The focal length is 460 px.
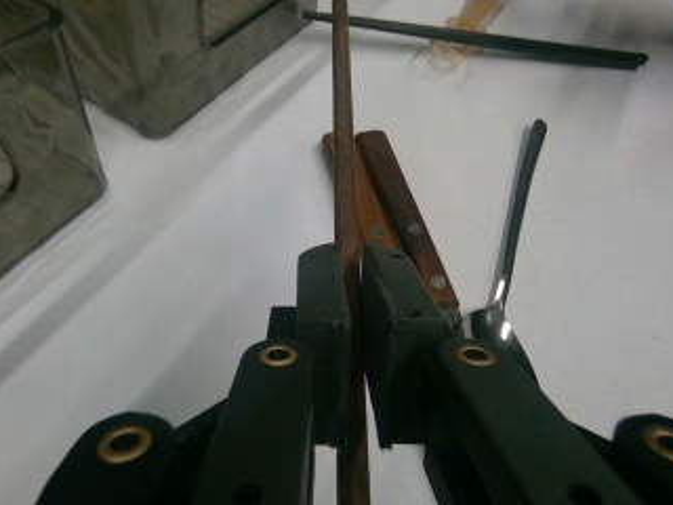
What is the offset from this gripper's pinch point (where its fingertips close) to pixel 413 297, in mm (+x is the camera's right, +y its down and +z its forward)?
(11, 0, -32)

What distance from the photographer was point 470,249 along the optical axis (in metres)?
0.21

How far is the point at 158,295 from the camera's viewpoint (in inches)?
6.71

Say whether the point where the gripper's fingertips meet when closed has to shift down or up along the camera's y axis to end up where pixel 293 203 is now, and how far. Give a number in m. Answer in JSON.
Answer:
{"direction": "up", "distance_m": 0.030}

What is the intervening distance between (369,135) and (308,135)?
0.03 m

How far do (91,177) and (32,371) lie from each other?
3.01 inches

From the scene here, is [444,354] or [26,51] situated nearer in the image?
[444,354]

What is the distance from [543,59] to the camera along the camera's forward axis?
0.31 metres

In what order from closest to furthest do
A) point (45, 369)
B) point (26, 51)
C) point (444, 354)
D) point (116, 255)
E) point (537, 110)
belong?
1. point (444, 354)
2. point (26, 51)
3. point (45, 369)
4. point (116, 255)
5. point (537, 110)

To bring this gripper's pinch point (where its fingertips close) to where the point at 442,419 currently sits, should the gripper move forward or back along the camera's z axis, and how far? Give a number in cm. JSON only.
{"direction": "back", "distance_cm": 4.5}

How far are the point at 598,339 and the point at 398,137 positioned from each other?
5.22 inches

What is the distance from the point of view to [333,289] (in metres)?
0.09

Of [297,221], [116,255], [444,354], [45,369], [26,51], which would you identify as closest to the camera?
[444,354]

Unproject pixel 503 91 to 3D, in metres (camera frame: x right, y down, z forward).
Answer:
(0.102, -0.098, 0.285)

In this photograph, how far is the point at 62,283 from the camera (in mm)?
165

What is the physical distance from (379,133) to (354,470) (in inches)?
6.97

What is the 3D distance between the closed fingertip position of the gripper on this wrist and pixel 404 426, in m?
0.04

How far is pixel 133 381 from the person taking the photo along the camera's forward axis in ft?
0.50

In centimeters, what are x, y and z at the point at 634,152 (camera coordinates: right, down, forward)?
(17.2, -5.8, 27.5)

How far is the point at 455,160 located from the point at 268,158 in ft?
0.32

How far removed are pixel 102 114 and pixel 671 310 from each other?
0.921 feet

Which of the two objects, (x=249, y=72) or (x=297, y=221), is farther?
(x=249, y=72)

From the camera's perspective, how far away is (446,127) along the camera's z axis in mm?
256

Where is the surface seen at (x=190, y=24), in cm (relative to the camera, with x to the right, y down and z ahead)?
(-6.1, -9.5, 18.5)

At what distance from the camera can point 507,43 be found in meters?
0.30

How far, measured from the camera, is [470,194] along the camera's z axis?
0.23 metres

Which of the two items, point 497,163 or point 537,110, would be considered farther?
point 537,110
